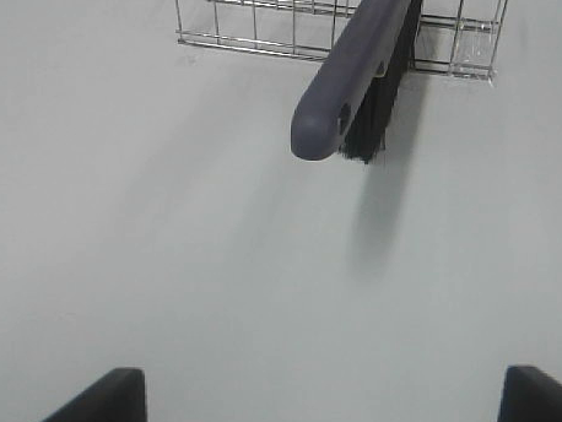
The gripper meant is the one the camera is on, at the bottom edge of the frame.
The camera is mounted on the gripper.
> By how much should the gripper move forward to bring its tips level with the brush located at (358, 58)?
27.9 cm
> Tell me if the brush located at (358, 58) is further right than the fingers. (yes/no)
Yes
